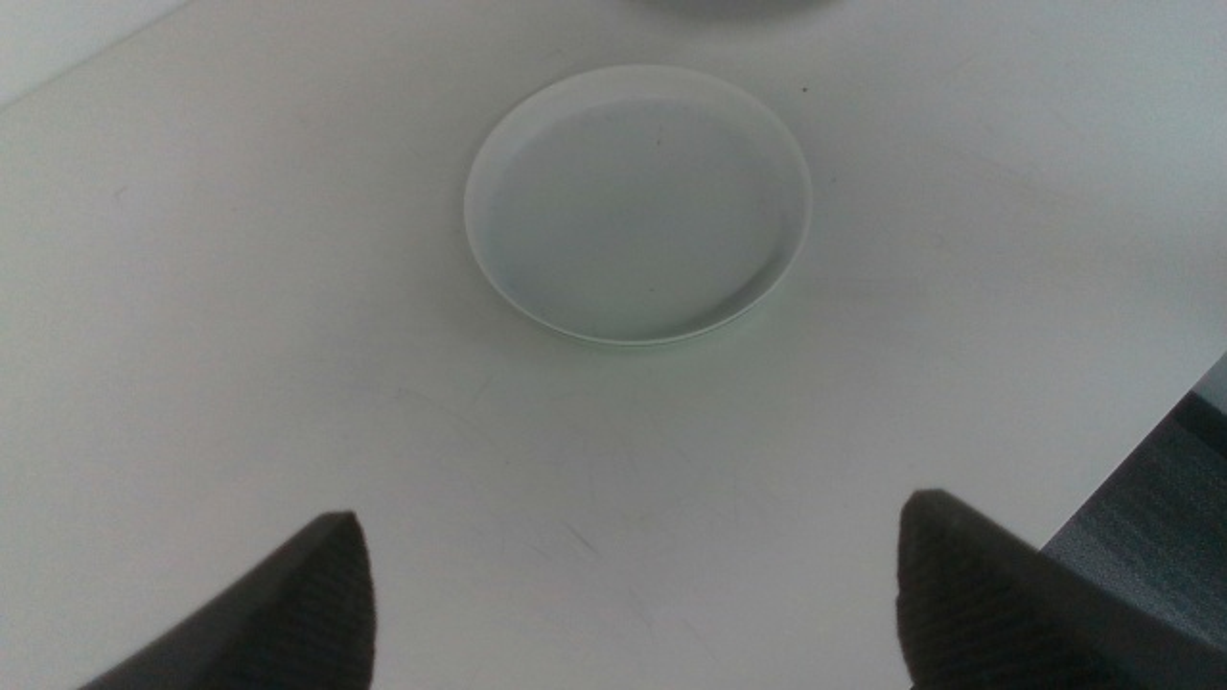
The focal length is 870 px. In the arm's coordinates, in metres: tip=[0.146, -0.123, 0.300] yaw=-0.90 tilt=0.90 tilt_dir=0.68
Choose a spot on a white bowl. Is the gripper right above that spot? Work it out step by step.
White bowl: pixel (637, 202)
Going straight down, the gripper lands: below the image
Offset right in the image ≈ 0.008 m
Offset up in the image ≈ 0.290 m
Image right, in the arm's axes = (cos(yaw), sin(yaw)) = (cos(-0.90), sin(-0.90)) = (0.622, -0.783)
Image up, in the arm's axes = (-sin(yaw), cos(yaw)) = (0.783, 0.622)
Move = offset right × image right + offset up × image up = 0.008 × (0.622, -0.783) + 0.290 × (0.783, 0.622) = (0.232, 0.174) m
New position = tip + move = (0.146, -0.123) + (0.232, 0.174) = (0.378, 0.051) m
Distance to move = √(0.232² + 0.174²) = 0.290 m
Lined up (within 0.02 m)? 0.290 ≥ 0.02, so no
